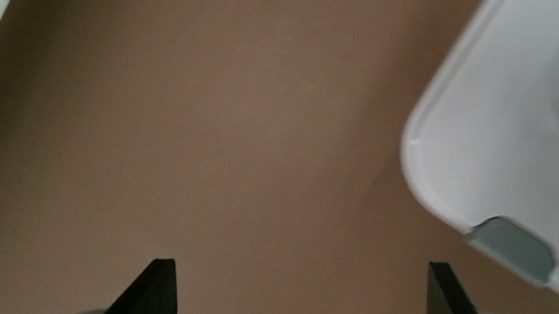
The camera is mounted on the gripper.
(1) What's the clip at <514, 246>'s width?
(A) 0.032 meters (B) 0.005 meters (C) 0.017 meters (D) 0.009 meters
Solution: (A) 0.032 meters
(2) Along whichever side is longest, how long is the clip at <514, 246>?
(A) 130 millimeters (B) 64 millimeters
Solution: (B) 64 millimeters
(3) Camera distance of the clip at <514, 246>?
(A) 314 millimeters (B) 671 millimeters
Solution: (A) 314 millimeters
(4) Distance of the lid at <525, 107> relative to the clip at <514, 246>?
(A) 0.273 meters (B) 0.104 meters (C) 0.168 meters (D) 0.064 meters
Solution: (B) 0.104 meters
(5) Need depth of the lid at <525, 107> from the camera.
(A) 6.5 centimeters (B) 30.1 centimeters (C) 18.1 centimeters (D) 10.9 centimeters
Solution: (B) 30.1 centimeters
